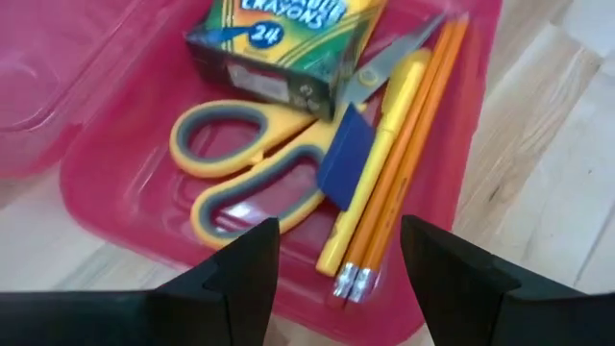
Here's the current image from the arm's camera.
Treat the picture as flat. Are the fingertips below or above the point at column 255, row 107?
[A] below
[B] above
A
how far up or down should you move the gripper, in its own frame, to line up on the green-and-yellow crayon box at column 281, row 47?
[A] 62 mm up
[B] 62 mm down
A
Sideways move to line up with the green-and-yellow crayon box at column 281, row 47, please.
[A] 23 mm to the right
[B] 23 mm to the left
B
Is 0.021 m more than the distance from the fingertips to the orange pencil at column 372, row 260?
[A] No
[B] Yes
A
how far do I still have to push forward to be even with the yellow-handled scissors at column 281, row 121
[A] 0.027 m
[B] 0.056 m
B
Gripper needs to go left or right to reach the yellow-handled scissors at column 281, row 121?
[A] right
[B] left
B
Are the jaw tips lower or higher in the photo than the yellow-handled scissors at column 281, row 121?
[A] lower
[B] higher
A
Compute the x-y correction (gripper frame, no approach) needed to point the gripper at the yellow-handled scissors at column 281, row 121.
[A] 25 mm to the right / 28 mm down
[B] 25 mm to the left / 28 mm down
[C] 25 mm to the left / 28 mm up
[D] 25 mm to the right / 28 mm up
C
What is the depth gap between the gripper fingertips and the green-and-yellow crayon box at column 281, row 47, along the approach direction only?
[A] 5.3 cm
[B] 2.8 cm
A
